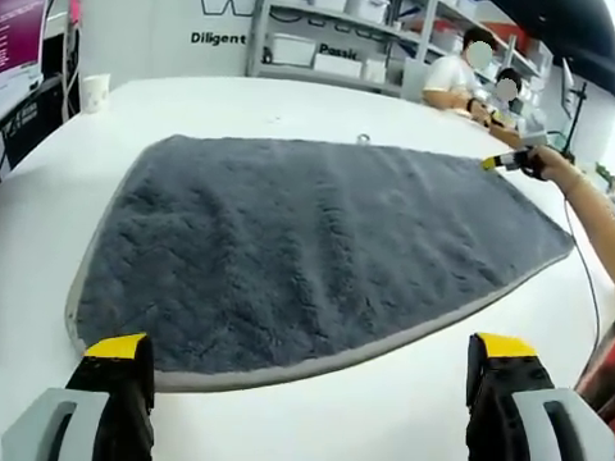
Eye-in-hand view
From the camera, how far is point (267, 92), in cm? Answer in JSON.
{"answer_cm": 70.6}
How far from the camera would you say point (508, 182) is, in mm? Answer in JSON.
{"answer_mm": 484}
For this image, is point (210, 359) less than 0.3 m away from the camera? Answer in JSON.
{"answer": true}
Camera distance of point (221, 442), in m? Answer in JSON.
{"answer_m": 0.098}
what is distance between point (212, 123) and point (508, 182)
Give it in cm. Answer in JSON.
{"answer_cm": 62.9}
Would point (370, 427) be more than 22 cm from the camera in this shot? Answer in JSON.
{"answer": false}
